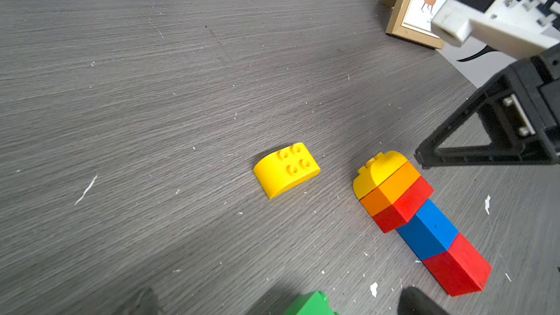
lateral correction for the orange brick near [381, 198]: Right
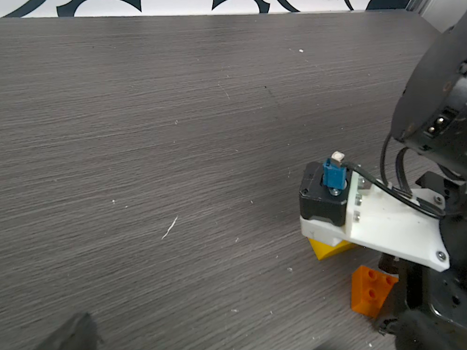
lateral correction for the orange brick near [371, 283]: Right
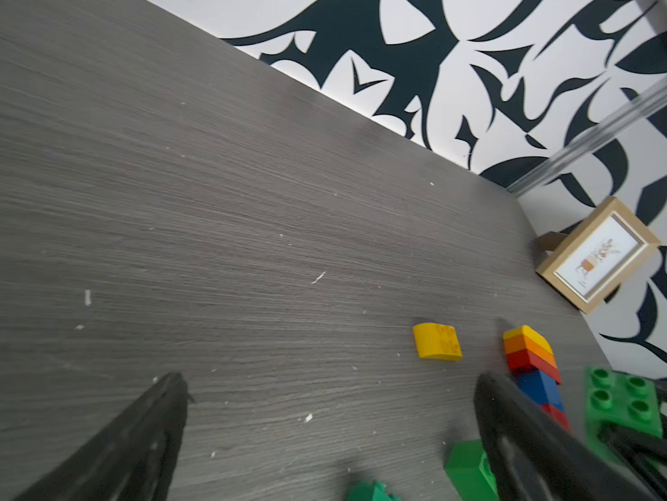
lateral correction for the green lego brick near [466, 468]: Right
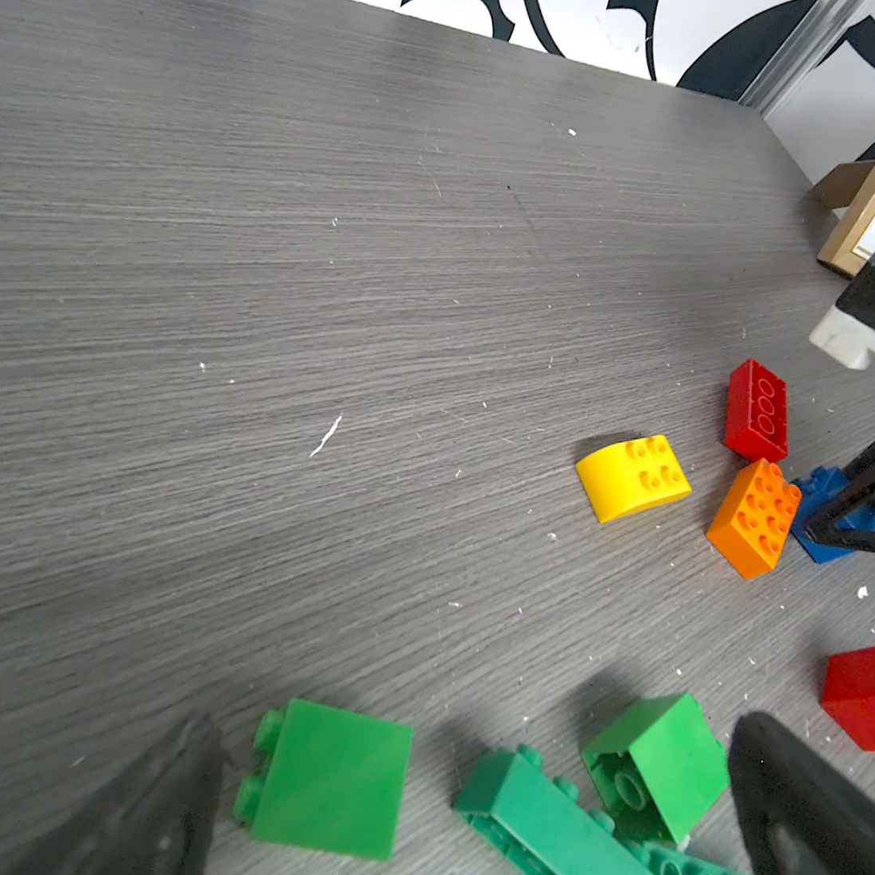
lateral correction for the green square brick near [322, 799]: Left
